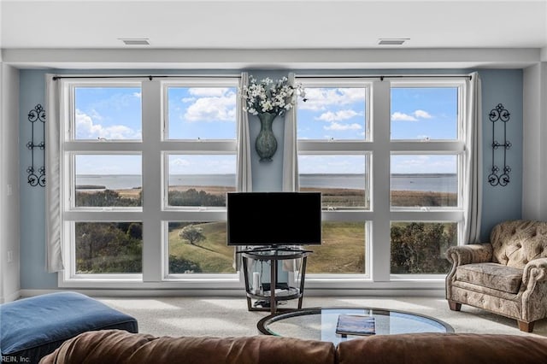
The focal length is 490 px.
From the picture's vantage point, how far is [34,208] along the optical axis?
17.5 feet

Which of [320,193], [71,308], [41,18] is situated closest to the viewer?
[71,308]

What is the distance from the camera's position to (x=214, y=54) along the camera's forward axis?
16.6 feet

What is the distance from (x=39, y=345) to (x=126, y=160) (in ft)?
10.1

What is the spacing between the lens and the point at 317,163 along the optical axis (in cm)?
546

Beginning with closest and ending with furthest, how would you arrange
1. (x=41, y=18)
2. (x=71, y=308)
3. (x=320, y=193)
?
(x=71, y=308)
(x=41, y=18)
(x=320, y=193)

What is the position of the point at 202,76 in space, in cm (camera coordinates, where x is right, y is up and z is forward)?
(-78, 115, 532)

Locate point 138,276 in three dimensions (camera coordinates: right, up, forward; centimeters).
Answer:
(-152, -106, 547)

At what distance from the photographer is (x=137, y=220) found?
17.6ft

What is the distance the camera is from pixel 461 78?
17.5ft

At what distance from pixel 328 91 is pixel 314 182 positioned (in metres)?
1.04

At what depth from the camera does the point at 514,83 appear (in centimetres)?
536

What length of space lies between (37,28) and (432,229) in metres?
4.45

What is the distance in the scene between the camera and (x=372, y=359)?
50.1 inches

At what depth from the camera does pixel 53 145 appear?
207 inches

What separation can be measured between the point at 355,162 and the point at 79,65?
3.15 m

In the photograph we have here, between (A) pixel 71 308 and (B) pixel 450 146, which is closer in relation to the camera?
(A) pixel 71 308

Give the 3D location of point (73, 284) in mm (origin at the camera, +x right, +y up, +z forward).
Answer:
(-2192, -1122, 5359)

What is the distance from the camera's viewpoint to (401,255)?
216 inches

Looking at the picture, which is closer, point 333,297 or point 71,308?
point 71,308

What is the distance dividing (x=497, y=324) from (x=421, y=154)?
1.97 metres

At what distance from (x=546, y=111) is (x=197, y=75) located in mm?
3689
